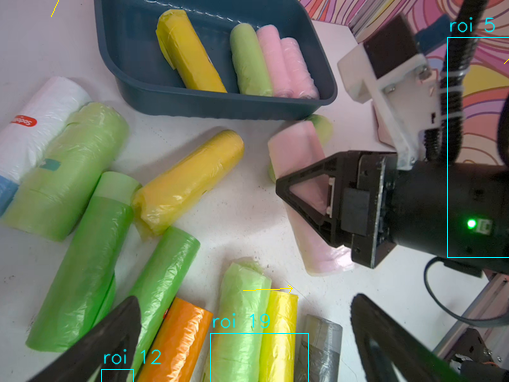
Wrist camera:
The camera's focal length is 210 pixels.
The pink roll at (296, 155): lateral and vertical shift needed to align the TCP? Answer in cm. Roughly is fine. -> 5 right, 2 up
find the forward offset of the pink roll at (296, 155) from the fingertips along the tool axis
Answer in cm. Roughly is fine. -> 13
